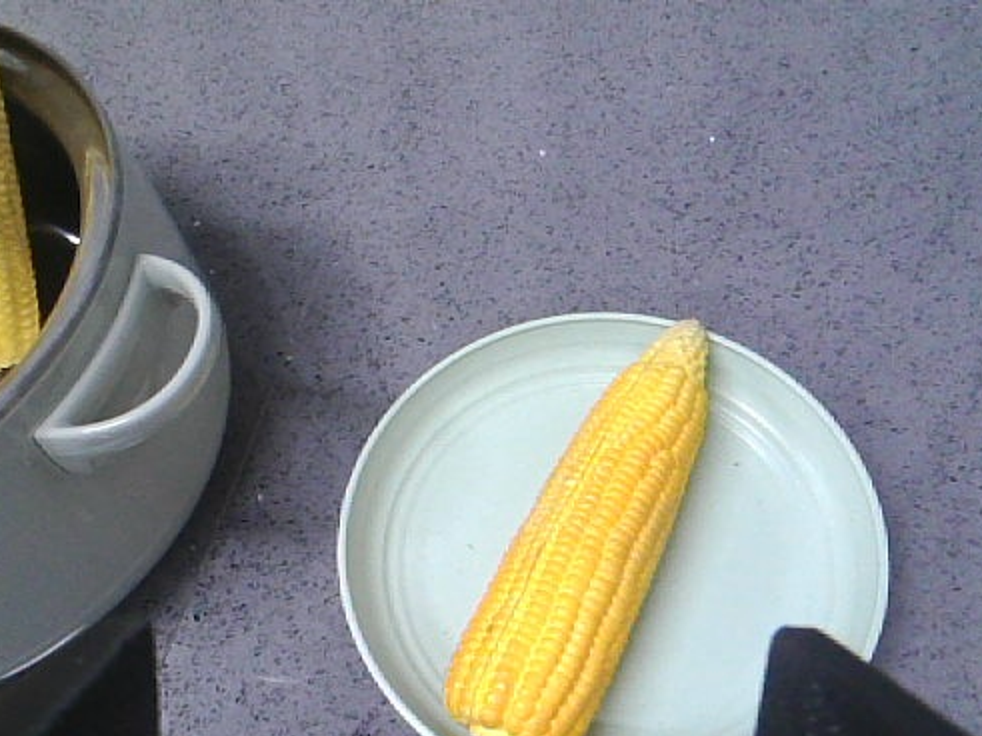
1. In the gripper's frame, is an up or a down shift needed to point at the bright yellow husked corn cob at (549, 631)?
Down
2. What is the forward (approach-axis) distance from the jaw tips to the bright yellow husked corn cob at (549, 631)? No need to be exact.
~18cm
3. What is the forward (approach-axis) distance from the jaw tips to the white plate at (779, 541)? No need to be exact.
~23cm
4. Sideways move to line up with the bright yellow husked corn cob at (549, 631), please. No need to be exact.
3cm right
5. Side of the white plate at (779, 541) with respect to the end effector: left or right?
Right
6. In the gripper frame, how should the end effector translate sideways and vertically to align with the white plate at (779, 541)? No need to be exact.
12cm right, then 10cm down
